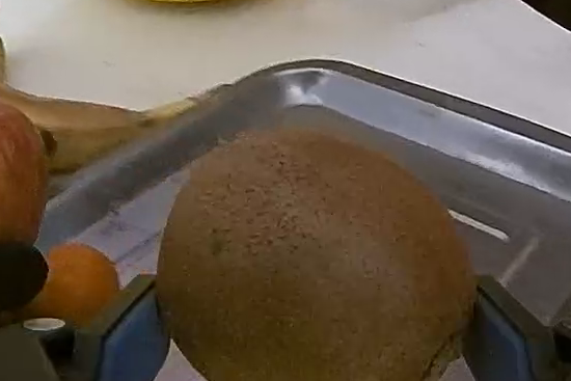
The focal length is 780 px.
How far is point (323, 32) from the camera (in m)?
0.45
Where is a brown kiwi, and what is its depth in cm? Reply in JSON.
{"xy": [315, 282], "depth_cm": 11.4}
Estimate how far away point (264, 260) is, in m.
0.12
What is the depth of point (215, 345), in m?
0.12
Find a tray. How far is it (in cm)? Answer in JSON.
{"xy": [567, 179], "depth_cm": 30.4}
